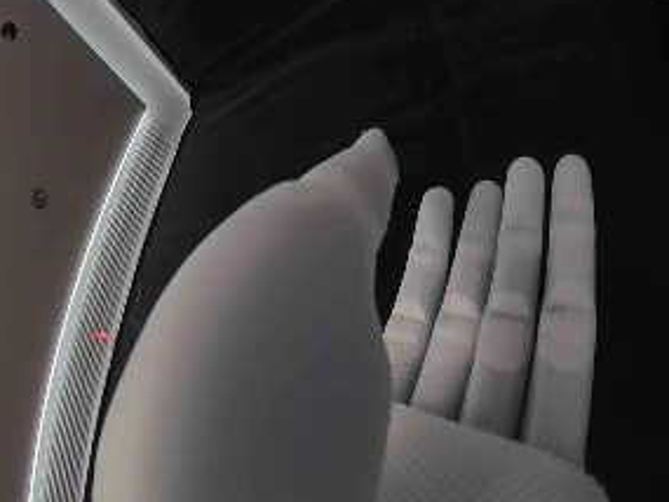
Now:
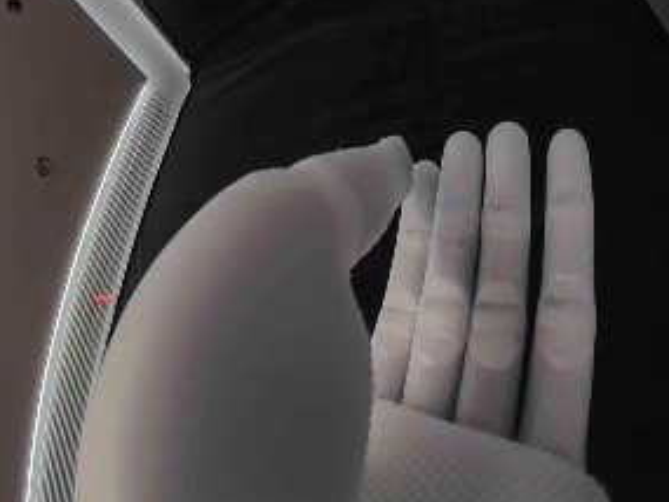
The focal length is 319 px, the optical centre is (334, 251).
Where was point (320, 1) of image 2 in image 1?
[322, 23]
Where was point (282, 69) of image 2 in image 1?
[284, 95]
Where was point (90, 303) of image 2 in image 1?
[89, 340]
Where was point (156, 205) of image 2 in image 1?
[156, 237]
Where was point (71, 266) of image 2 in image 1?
[69, 301]
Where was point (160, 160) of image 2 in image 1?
[160, 191]
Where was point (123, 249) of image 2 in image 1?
[123, 283]
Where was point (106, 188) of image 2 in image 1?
[105, 220]
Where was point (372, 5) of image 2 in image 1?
[376, 26]
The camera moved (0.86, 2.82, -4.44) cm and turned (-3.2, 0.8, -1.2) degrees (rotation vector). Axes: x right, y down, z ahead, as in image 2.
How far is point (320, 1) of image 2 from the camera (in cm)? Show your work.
In image 1: (322, 23)
Lens distortion: too large to triangulate
Estimated depth ≈ 98.0 cm
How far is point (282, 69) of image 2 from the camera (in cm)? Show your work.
In image 1: (284, 95)
Lens distortion: too large to triangulate
Estimated depth ≈ 95.1 cm
